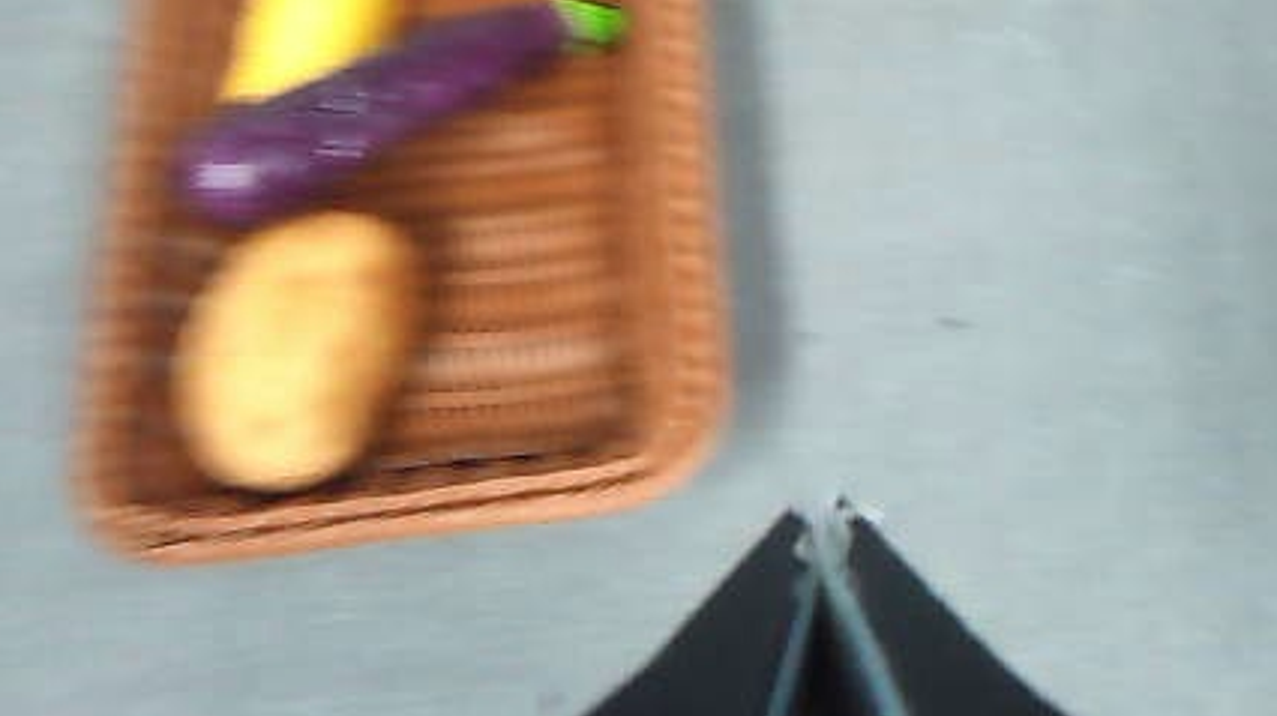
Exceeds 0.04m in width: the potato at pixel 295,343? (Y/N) Y.
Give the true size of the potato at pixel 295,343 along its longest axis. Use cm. Maybe 9.1cm.
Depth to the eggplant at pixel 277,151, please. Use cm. Approximately 41.7cm.
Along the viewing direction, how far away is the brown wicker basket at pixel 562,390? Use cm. I'd say 47.0cm.
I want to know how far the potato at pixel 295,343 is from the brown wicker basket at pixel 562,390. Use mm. Somewhere around 92mm.
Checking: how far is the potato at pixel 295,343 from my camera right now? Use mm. Roughly 411mm.
